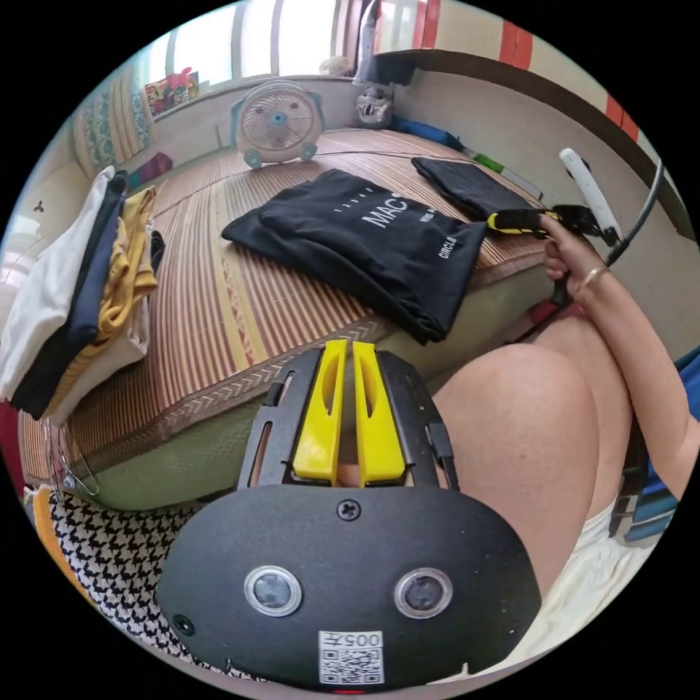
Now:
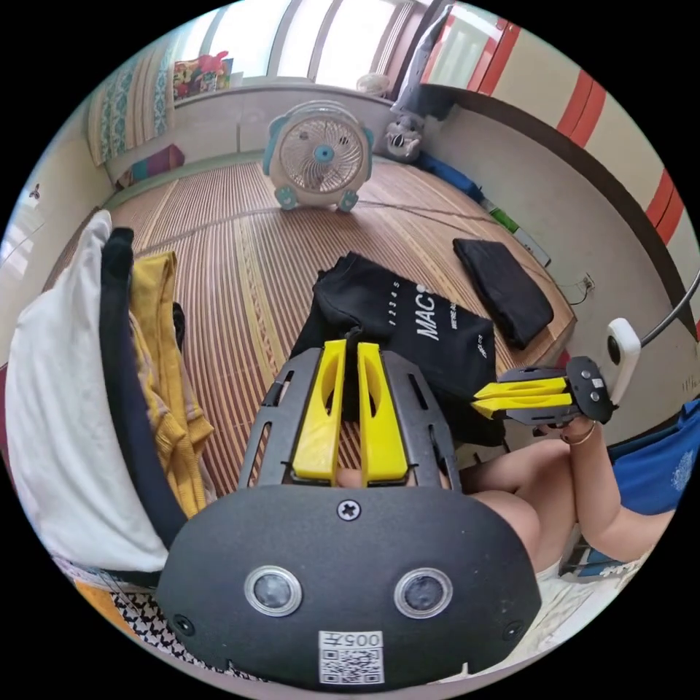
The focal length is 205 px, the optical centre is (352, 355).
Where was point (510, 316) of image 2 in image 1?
[480, 205]
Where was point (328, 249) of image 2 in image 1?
[286, 182]
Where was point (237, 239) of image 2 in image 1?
[212, 194]
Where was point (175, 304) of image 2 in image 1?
[156, 233]
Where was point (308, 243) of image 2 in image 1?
[270, 182]
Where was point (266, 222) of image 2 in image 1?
[237, 179]
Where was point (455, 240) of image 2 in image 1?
[412, 160]
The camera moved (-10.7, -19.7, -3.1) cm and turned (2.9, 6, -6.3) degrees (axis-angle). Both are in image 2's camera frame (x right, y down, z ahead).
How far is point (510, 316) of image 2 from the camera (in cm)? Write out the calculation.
Same point in image 1: (480, 205)
Lens distortion: too large to triangulate
Depth ≈ 40.5 cm
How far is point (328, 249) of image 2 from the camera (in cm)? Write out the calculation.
Same point in image 1: (286, 182)
Lens distortion: too large to triangulate
Depth ≈ 43.4 cm
